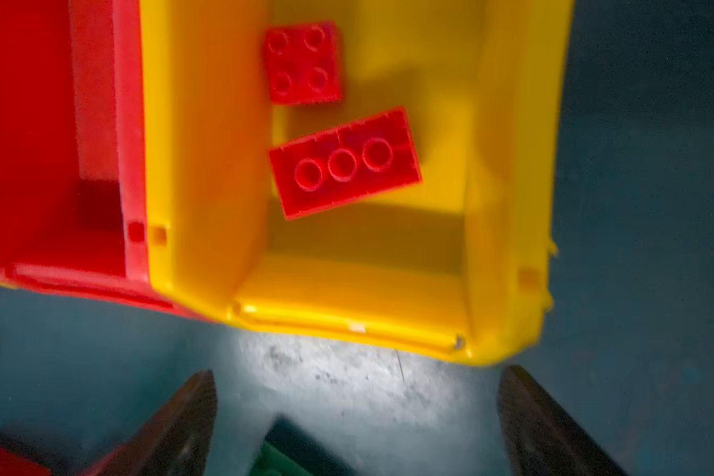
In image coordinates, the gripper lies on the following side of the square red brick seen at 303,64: right.
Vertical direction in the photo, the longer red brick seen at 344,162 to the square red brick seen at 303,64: up.
